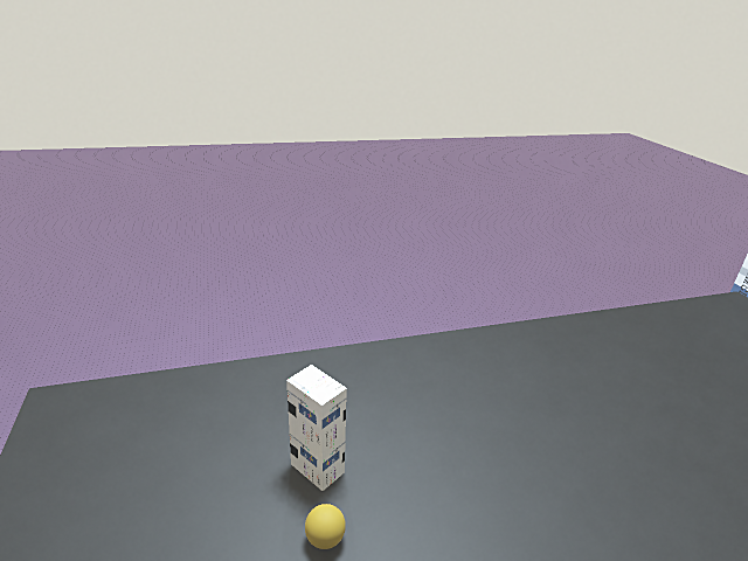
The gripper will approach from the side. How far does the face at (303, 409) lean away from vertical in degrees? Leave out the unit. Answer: 0
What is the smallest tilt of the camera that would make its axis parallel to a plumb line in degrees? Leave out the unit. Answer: 60
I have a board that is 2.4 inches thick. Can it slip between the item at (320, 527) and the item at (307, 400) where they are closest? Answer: Nope
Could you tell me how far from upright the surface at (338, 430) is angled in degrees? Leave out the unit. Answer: 0
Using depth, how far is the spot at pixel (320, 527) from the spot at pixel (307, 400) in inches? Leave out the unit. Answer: 4.6
